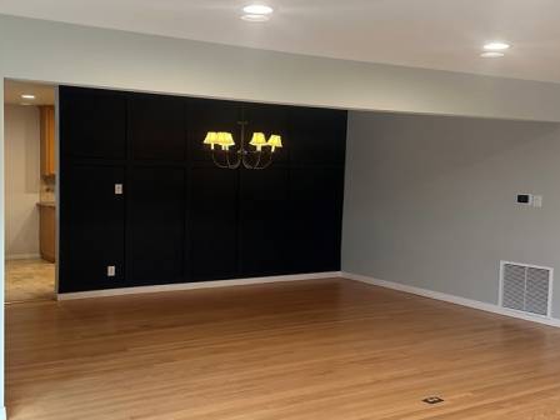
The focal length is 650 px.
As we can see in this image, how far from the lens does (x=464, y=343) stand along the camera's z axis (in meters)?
6.03

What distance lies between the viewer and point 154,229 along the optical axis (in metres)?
7.80

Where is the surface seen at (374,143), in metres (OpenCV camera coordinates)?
(1.25, -0.89, 8.76)

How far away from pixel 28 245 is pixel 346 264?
15.7ft

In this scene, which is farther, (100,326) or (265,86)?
(100,326)

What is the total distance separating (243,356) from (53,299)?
2.86 metres

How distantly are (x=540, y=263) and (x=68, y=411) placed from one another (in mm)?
5001

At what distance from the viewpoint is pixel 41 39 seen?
379 cm

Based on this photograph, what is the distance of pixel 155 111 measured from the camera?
7.73 m

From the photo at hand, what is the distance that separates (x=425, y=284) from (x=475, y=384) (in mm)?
3245

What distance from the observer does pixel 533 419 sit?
425 centimetres

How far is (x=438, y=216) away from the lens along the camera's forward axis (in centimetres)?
791

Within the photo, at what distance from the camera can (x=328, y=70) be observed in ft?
16.1

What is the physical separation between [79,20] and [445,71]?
3.11 metres

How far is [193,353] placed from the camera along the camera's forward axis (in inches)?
212

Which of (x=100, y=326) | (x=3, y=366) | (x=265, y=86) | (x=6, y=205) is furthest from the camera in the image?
(x=6, y=205)

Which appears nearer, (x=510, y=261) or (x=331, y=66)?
(x=331, y=66)

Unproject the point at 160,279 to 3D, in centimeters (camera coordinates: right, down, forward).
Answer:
(-146, 84, 791)

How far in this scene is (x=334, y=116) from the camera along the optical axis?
359 inches

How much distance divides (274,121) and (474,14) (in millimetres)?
5271

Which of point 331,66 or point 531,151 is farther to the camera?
point 531,151

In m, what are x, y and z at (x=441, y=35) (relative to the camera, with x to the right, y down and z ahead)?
(1.00, -1.08, 4.08)

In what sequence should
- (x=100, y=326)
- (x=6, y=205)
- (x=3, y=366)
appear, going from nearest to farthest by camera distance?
(x=3, y=366) < (x=100, y=326) < (x=6, y=205)
